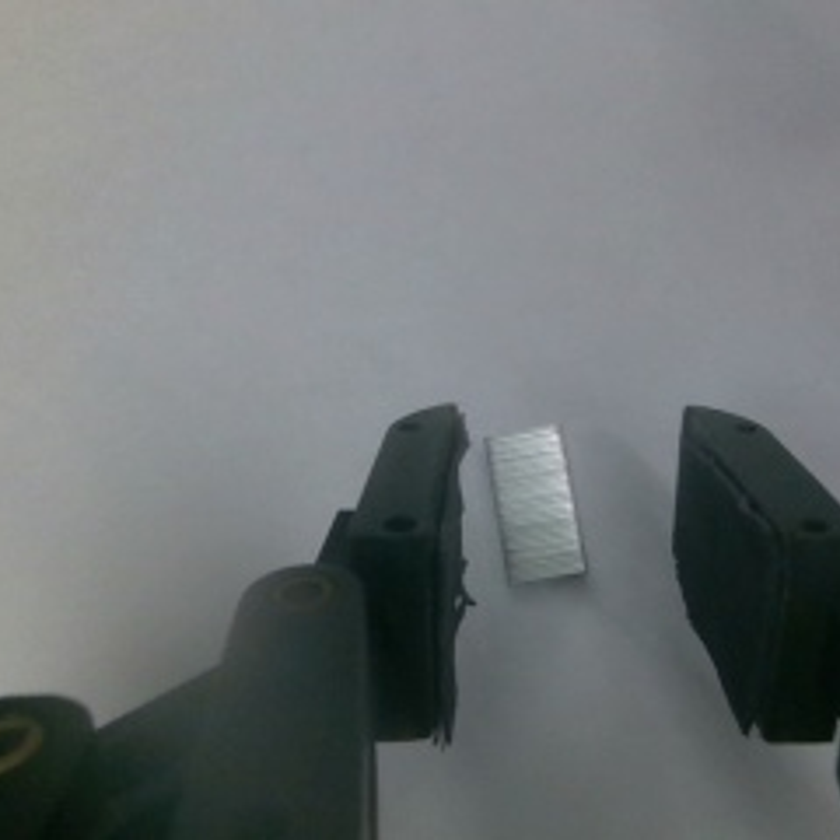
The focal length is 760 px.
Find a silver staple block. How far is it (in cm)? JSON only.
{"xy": [526, 456], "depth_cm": 12.6}
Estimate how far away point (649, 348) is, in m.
0.134
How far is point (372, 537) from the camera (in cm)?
7.1
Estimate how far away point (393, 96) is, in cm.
14.9
